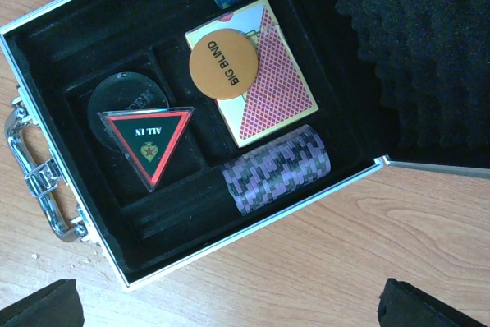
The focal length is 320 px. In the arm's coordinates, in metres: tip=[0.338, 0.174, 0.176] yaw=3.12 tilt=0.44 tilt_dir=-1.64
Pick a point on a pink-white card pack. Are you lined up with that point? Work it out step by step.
Pink-white card pack: pixel (279, 98)
Going straight down, the gripper lands at: (227, 230)
Offset right in the image ≈ 0.036 m
Offset up in the image ≈ 0.096 m
Image right, in the arm's axes = (cos(yaw), sin(yaw)) = (cos(3.12), sin(3.12)) = (-1.000, 0.022)
Image up, in the arm's axes = (-sin(yaw), cos(yaw)) = (-0.022, -1.000)
Move = offset right * image right + offset up * image up = 0.036 * (-1.000, 0.022) + 0.096 * (-0.022, -1.000) = (-0.038, -0.095) m
Goal = tip + move = (0.338, 0.174) + (-0.038, -0.095) = (0.300, 0.079) m
Distance to move = sqrt((-0.038)^2 + (-0.095)^2) = 0.102 m
Lined up (within 0.02 m)? 0.102 >= 0.02, so no
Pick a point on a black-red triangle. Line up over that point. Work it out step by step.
Black-red triangle: pixel (149, 135)
Going straight down, the gripper lands at: (227, 230)
Offset right in the image ≈ -0.058 m
Offset up in the image ≈ 0.069 m
Image right, in the arm's axes = (cos(yaw), sin(yaw)) = (cos(3.12), sin(3.12)) = (-1.000, 0.022)
Image up, in the arm's axes = (-sin(yaw), cos(yaw)) = (-0.022, -1.000)
Move = offset right * image right + offset up * image up = -0.058 * (-1.000, 0.022) + 0.069 * (-0.022, -1.000) = (0.056, -0.070) m
Goal = tip + move = (0.338, 0.174) + (0.056, -0.070) = (0.394, 0.104) m
Distance to move = sqrt(0.056^2 + (-0.070)^2) = 0.090 m
Lined up to begin with (within 0.02 m)? 0.090 >= 0.02, so no
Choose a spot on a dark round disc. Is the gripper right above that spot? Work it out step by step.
Dark round disc: pixel (125, 89)
Going straight down, the gripper lands at: (227, 230)
Offset right in the image ≈ -0.078 m
Offset up in the image ≈ 0.103 m
Image right, in the arm's axes = (cos(yaw), sin(yaw)) = (cos(3.12), sin(3.12)) = (-1.000, 0.022)
Image up, in the arm's axes = (-sin(yaw), cos(yaw)) = (-0.022, -1.000)
Move = offset right * image right + offset up * image up = -0.078 * (-1.000, 0.022) + 0.103 * (-0.022, -1.000) = (0.076, -0.105) m
Goal = tip + move = (0.338, 0.174) + (0.076, -0.105) = (0.414, 0.069) m
Distance to move = sqrt(0.076^2 + (-0.105)^2) = 0.130 m
Lined up (within 0.02 m)? 0.130 >= 0.02, so no
